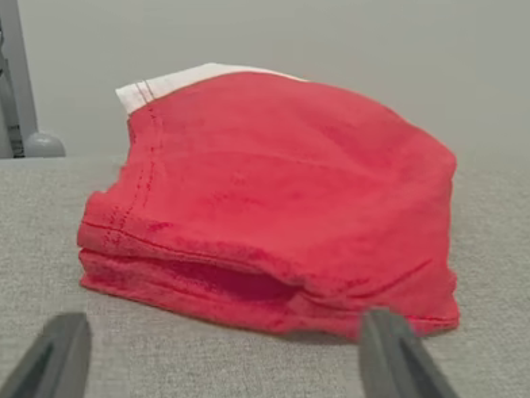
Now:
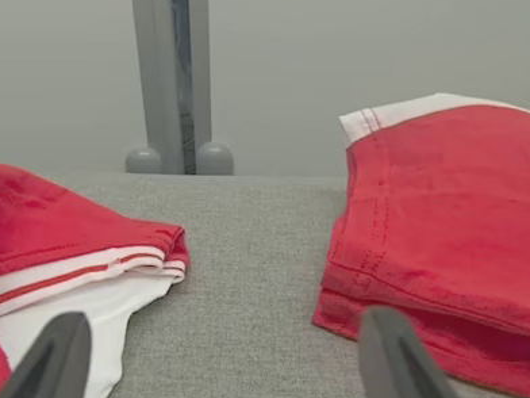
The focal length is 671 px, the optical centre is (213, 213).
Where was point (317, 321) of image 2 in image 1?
[84, 283]
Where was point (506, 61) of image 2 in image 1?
[312, 41]
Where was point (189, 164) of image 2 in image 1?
[18, 158]
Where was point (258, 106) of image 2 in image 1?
[82, 95]
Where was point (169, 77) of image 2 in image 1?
out of view
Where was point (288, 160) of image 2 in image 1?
[118, 147]
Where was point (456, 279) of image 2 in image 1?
[200, 227]
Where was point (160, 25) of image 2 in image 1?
out of view
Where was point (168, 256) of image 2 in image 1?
out of view
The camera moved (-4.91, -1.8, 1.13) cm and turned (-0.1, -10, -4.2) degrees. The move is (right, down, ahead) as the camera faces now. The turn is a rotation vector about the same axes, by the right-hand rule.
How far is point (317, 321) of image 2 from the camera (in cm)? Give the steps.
Same point in image 1: (84, 283)
Lens distortion: small
Corrected for the turn = (84, 283) rotated by (0.1, 10, 4.2) degrees = (198, 275)
Shift in x = 198 - 317 = -119 px
Pixels from centre = 198 - 213 = -15 px
Depth = (focal length · move right - pixels from centre · move ahead) / shift = (671 · (-4.91) - (-15) · 1.13) / (-119) = (-3294.61 - (-16.95)) / (-119) = -3277.66 / (-119) = 27.5 cm
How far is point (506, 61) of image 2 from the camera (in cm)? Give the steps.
Same point in image 1: (312, 41)
Lens distortion: small
Corrected for the turn = (312, 41) rotated by (0.1, 10, 4.2) degrees = (449, 45)
Shift in x = 449 - 506 = -57 px
Pixels from centre = 449 - 213 = 236 px
Depth = (focal length · move right - pixels from centre · move ahead) / shift = (671 · (-4.91) - 236 · 1.13) / (-57) = (-3294.61 - 266.68) / (-57) = -3561.29 / (-57) = 62.5 cm
